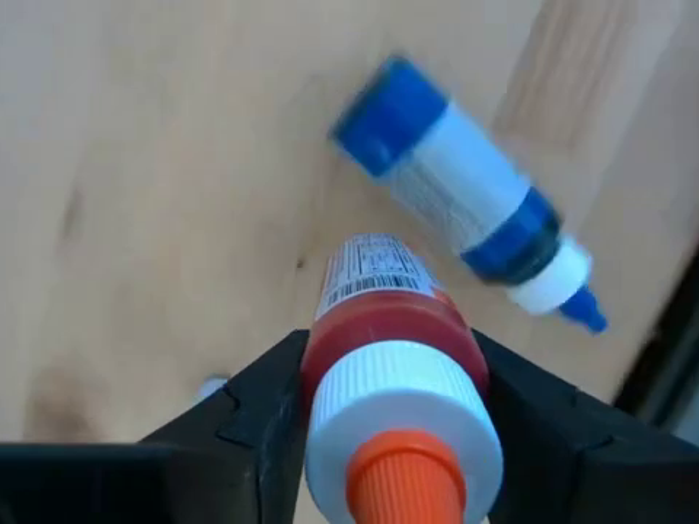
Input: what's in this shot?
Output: A black gripper is holding a red bottle with a white cap and orange tip above a wooden surface, with a blue bottle lying nearby.
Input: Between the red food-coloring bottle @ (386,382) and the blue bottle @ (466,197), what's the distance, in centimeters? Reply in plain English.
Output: Best guess: 9.2 centimetres.
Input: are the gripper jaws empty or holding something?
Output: holding something
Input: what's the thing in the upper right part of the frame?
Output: It's a small blue bottle with a white collar and a pointed blue tip.
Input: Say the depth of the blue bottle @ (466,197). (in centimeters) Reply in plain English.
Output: The depth is 14.4 centimetres.
